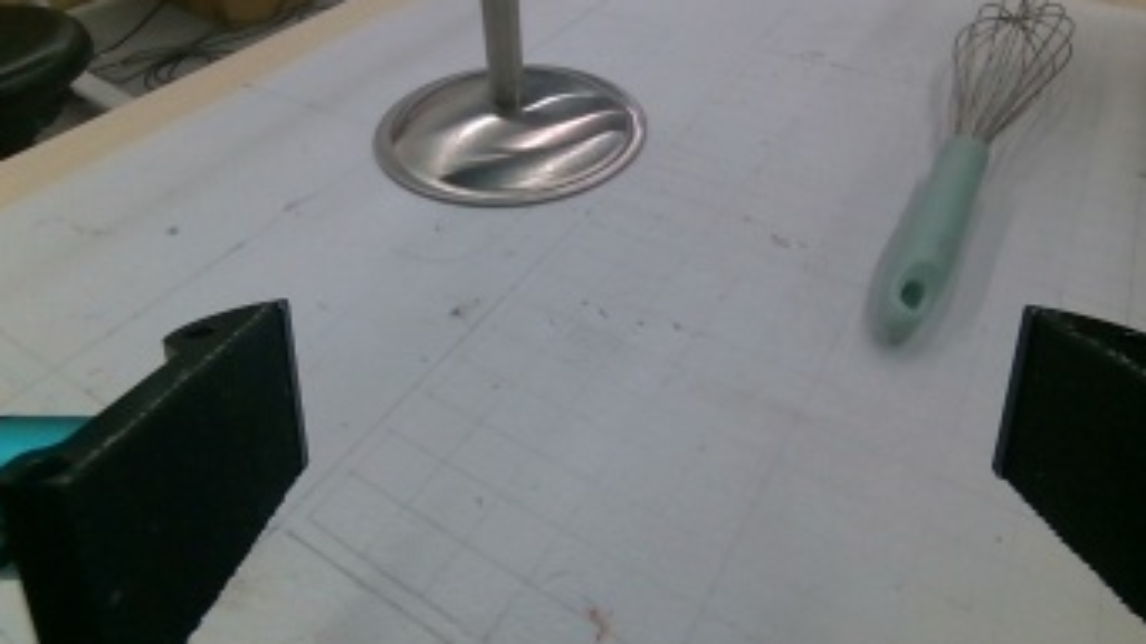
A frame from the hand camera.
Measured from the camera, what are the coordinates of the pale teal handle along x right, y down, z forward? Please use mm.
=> (137, -17, 287)
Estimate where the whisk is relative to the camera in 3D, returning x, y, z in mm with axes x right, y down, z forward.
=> (286, -162, 473)
